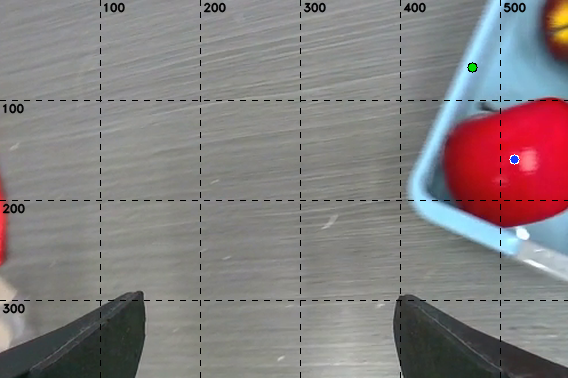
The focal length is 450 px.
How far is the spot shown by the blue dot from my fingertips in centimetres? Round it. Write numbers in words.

eighteen centimetres

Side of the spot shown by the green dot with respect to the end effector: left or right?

right

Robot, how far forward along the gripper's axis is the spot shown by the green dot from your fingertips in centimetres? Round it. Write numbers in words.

fifteen centimetres

